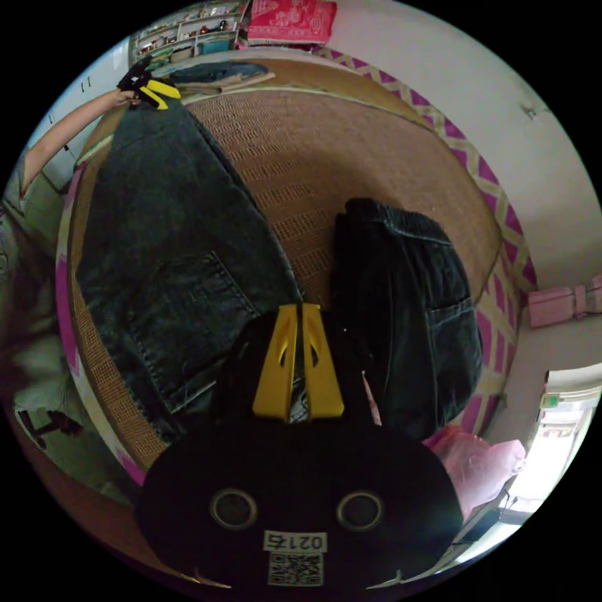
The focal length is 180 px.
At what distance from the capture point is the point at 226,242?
22.3 cm

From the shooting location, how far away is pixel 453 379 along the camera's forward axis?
0.717 ft

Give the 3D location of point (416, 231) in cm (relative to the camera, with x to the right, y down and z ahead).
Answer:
(17.7, -12.5, 23.9)

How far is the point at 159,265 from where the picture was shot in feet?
0.638

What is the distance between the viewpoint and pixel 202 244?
0.704 ft

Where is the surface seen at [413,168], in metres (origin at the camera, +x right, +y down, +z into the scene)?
(0.369, -0.478, 0.427)

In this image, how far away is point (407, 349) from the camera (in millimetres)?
217

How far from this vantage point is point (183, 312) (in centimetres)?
19.7

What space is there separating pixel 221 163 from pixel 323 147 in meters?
0.255

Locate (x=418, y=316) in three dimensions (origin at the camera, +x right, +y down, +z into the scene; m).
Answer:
(0.154, 0.010, 0.216)

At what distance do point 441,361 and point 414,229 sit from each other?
209 millimetres

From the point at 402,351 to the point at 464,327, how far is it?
0.482ft

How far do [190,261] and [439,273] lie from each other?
368mm

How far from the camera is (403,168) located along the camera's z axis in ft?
1.331

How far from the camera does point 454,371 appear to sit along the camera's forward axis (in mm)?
221

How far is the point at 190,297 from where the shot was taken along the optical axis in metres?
0.202

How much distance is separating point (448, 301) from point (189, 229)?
0.405m

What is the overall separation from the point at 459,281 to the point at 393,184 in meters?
0.311
